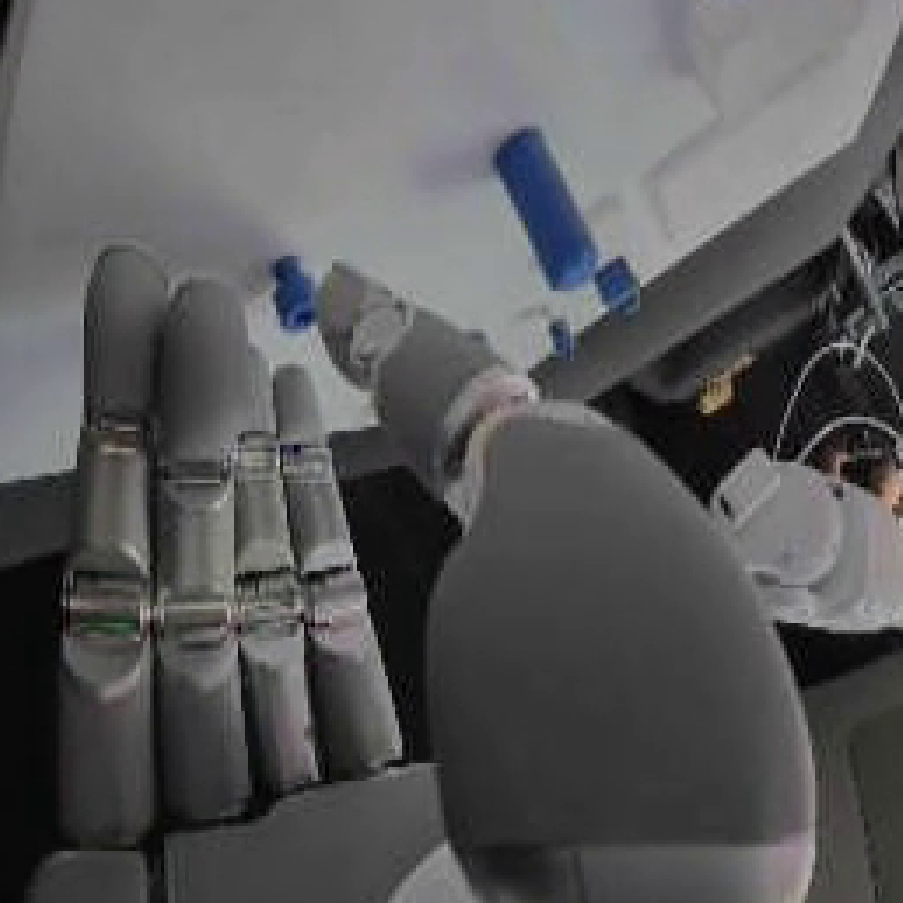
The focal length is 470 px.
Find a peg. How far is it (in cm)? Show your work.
Position in the image: (544, 208)
Endpoints: (512, 134), (582, 287)
Size in pixels = sqrt((582 - 512)^2 + (287 - 134)^2) = 168 px
Real size ≈ 4.2 cm
Distance from the camera = focal length * real size / size in pixels = 470 * 4.2 / 168 = 11.8 cm
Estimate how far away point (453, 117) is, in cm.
11.6
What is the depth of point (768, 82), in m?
0.137
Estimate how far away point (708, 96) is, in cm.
13.9
